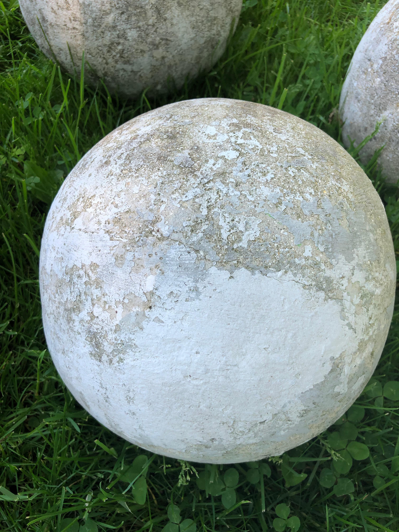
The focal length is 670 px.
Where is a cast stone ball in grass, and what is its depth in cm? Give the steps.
Position in the image: (215, 282)
Edges: (202, 460), (231, 101)
Span in pixels = sqrt((231 - 202)^2 + (460 - 101)^2) = 360 px
Real span ≈ 24.5 cm
Depth = focal length * real span / span in pixels = 670 * 24.5 / 360 = 45.6 cm
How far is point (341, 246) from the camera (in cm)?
46.0
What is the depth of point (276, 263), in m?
0.442
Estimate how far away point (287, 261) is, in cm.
44.4
